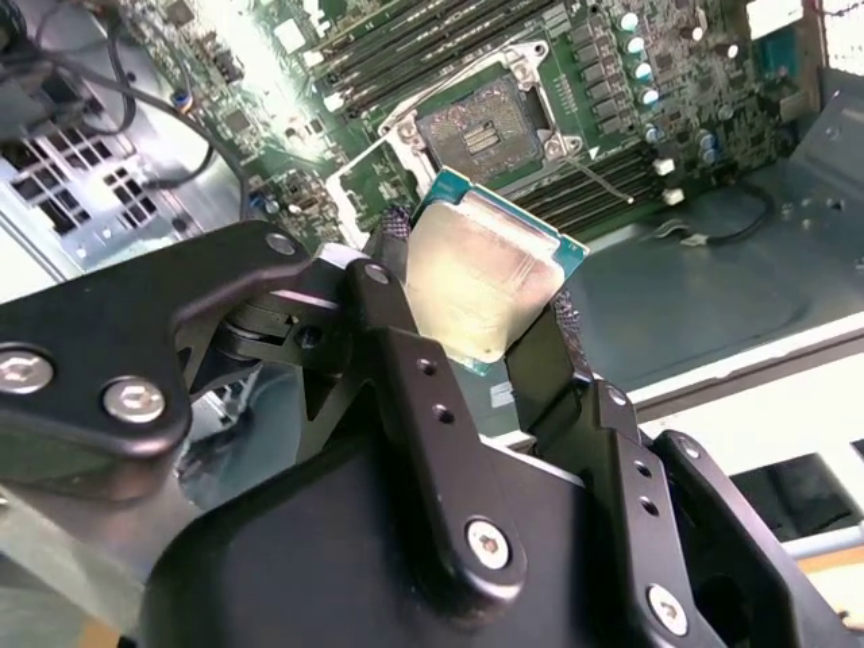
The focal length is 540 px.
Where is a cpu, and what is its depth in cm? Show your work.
Pixel: (486, 277)
Endpoints: (408, 236), (539, 315)
Size in pixels = √((539 - 408)² + (315 - 236)²) = 153 px
Physical size ≈ 4.2 cm
Distance from the camera = focal length × physical size / size in pixels = 540 × 4.2 / 153 = 14.8 cm
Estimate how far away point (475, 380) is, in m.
0.292
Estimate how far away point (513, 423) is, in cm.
25.4
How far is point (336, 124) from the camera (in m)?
0.308
